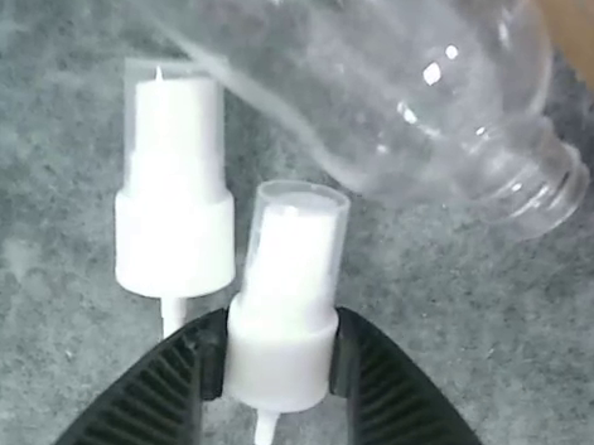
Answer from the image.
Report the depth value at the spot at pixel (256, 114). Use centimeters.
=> roughly 12.3 cm
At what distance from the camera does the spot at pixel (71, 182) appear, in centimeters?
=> roughly 12.7 cm
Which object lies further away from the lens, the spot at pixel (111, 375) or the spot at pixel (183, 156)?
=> the spot at pixel (111, 375)
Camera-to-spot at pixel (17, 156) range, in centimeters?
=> roughly 12.6 cm
